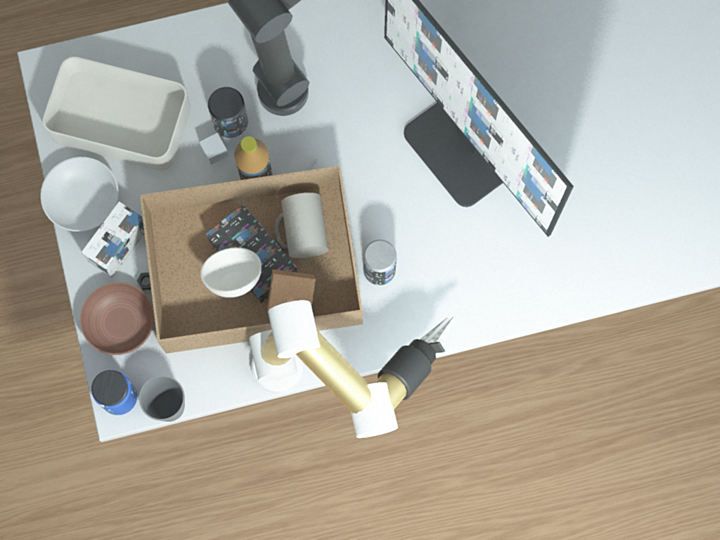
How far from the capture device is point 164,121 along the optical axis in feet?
10.05

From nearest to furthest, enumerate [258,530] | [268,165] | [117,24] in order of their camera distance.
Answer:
[268,165]
[258,530]
[117,24]

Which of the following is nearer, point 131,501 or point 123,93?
point 123,93

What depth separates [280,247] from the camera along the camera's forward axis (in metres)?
3.00

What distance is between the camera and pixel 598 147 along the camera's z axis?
3.05 meters

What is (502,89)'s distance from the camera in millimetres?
3082

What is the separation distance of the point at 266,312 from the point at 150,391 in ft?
0.94

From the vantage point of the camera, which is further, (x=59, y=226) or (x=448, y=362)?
(x=448, y=362)

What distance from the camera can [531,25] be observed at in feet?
10.22

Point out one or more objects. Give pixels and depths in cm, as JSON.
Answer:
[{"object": "bottle", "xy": [252, 159], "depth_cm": 286.3}, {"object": "nut", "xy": [140, 279], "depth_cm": 297.1}]

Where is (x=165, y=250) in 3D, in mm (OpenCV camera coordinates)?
(-397, -39, 2998)

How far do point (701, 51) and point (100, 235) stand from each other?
1.31 metres

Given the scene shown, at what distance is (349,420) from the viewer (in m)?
3.62

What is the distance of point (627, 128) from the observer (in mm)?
3061

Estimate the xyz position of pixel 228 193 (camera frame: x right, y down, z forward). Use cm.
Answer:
(-26.6, -15.4, 296.9)

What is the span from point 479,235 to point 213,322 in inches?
22.45

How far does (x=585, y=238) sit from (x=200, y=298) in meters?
0.79

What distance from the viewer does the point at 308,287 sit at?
2.87 meters
